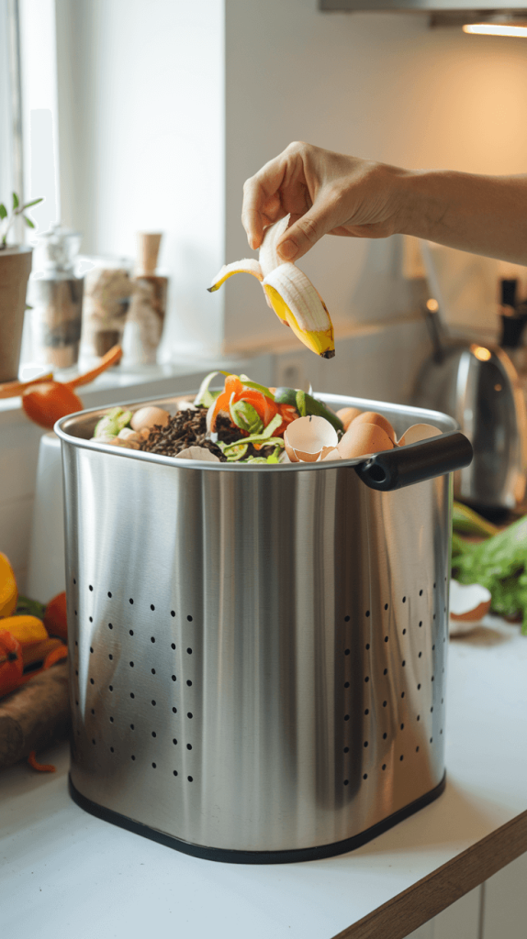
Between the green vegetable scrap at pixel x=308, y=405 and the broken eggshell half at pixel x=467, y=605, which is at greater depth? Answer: The broken eggshell half is farther.
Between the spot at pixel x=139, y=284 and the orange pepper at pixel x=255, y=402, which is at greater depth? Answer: The spot at pixel x=139, y=284 is farther.
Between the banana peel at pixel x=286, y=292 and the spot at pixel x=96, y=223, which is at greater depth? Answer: The spot at pixel x=96, y=223 is farther.
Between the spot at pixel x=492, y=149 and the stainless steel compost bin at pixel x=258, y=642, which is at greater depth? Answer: The spot at pixel x=492, y=149 is farther.
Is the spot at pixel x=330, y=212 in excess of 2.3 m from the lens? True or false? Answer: False
